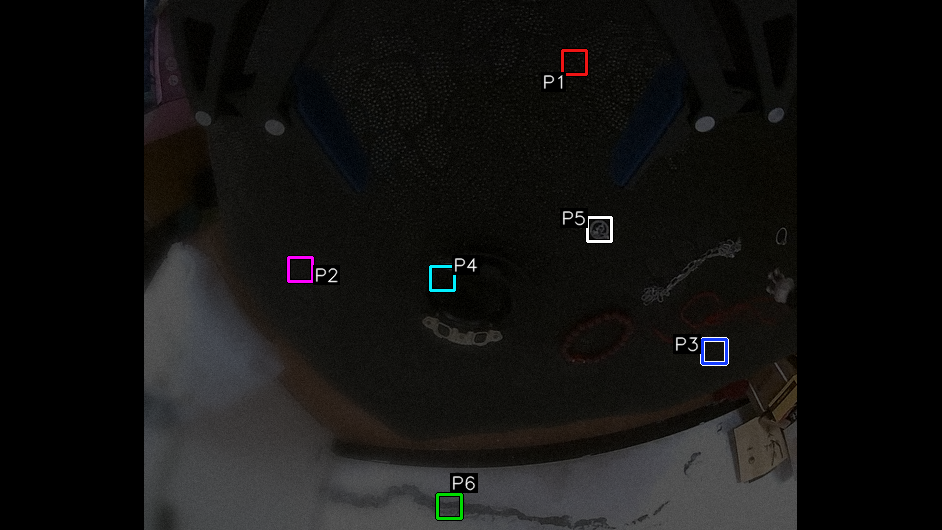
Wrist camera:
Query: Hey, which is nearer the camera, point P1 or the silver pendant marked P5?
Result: Point P1.
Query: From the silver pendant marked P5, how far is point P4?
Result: About 11.6 cm.
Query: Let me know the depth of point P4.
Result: About 21.5 cm.
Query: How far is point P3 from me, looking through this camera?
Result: About 25.9 cm.
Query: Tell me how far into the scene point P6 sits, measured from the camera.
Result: About 108.0 cm.
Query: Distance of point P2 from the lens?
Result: About 22.3 cm.
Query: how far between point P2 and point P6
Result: About 144.4 cm.
